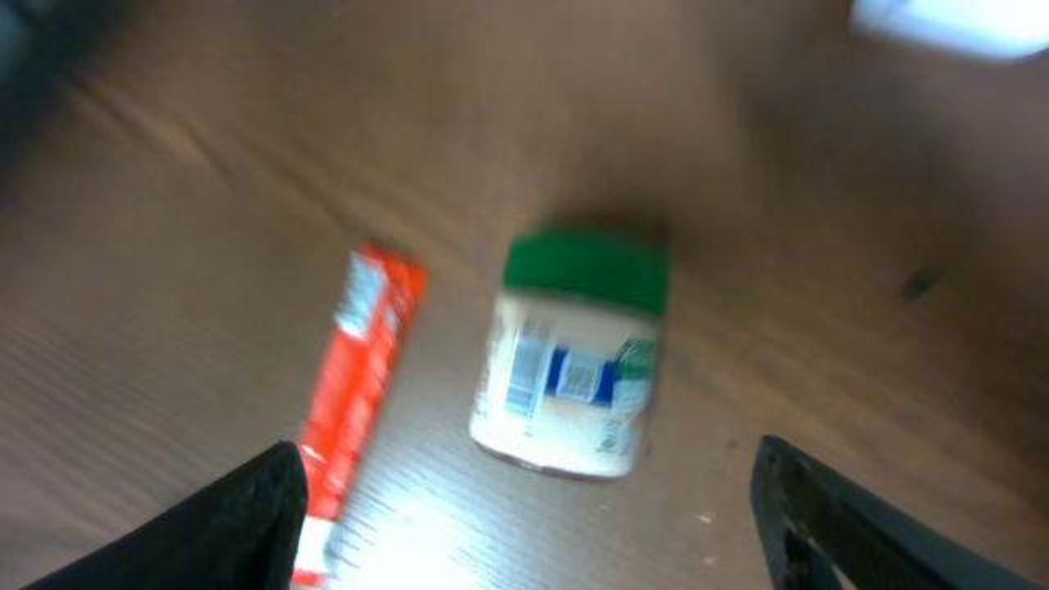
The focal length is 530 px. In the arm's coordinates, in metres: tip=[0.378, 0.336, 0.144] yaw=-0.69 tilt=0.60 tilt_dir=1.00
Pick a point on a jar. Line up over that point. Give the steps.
Jar: pixel (571, 361)
Going straight down, the gripper lands at: (539, 439)
Error right in the picture ≈ 0.010 m
Error up in the picture ≈ 0.027 m
Picture right, in the arm's axes = (cos(yaw), sin(yaw)) = (cos(-0.69), sin(-0.69)) = (0.771, -0.637)
Picture up, in the arm's axes = (-sin(yaw), cos(yaw)) = (0.637, 0.771)
Move = error right · picture right + error up · picture up = 0.010 · (0.771, -0.637) + 0.027 · (0.637, 0.771) = (0.025, 0.014) m
Goal = tip + move = (0.378, 0.336) + (0.025, 0.014) = (0.403, 0.350) m
Length of the move = √(0.025² + 0.014²) = 0.029 m
Lined up already (within 0.02 m)? 0.029 ≥ 0.02, so no
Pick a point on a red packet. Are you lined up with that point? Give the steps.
Red packet: pixel (354, 394)
Going straight down, the gripper lands at: (539, 439)
Error right in the picture ≈ -0.088 m
Error up in the picture ≈ 0.013 m
Picture right, in the arm's axes = (cos(yaw), sin(yaw)) = (cos(-0.69), sin(-0.69)) = (0.771, -0.637)
Picture up, in the arm's axes = (-sin(yaw), cos(yaw)) = (0.637, 0.771)
Move = error right · picture right + error up · picture up = -0.088 · (0.771, -0.637) + 0.013 · (0.637, 0.771) = (-0.060, 0.066) m
Goal = tip + move = (0.378, 0.336) + (-0.060, 0.066) = (0.318, 0.402) m
Length of the move = √((-0.060)² + 0.066²) = 0.089 m
Lined up (within 0.02 m)? 0.089 ≥ 0.02, so no
